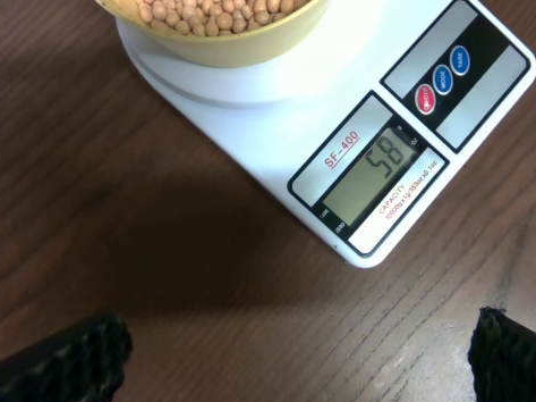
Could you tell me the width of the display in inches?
around 0.7 inches
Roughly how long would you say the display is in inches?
around 2.0 inches
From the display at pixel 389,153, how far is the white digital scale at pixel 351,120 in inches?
around 1.0 inches
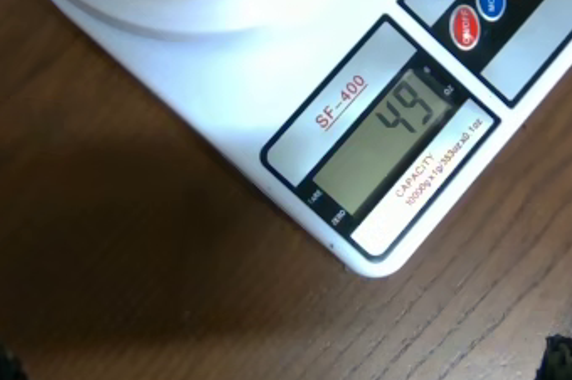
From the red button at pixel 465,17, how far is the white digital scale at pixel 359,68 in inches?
around 1.7 inches
